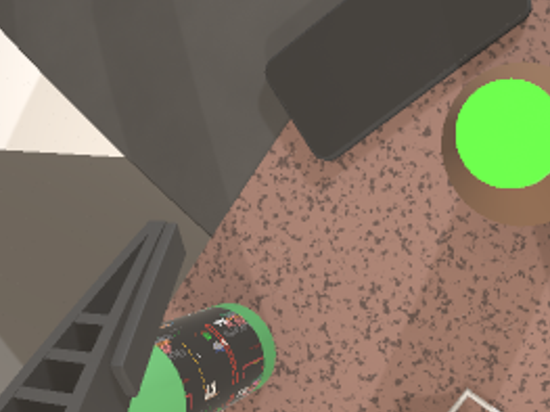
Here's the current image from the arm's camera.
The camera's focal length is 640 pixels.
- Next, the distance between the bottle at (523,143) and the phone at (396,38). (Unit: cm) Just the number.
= 17.9
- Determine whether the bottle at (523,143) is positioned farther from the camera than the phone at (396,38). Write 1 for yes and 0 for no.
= 0
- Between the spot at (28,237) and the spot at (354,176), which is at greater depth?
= spot at (28,237)
